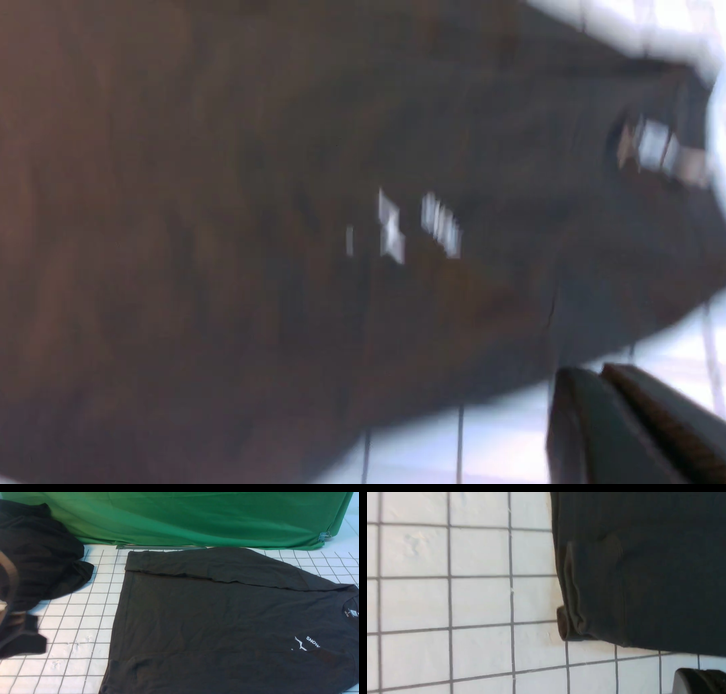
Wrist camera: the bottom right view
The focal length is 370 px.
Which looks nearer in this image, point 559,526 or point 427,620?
point 427,620

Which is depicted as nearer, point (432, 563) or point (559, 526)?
point (432, 563)

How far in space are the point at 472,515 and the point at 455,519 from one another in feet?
0.045

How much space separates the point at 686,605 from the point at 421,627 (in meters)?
0.237

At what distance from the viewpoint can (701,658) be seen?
36.4 centimetres

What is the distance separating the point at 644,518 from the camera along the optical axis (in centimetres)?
34.3

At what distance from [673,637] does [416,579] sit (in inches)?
9.08

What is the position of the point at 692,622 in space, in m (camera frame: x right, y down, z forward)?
(0.140, 0.029, 0.349)

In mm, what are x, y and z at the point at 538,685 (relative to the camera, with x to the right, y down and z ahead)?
(-7, 76, 303)

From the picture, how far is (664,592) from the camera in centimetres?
34.0

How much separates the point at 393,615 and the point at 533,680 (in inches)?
4.62

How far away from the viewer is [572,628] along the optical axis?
0.310 m

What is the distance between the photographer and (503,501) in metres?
0.304

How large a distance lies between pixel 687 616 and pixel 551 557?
0.145 m

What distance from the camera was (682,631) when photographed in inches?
13.62

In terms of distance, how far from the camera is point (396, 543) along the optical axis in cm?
27.3

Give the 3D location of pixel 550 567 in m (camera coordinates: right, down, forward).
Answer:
(0.004, -0.022, 0.313)

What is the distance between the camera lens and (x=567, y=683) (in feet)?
1.024

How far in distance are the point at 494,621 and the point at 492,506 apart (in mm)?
92

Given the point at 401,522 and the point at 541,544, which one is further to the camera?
the point at 541,544

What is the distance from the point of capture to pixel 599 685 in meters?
0.323
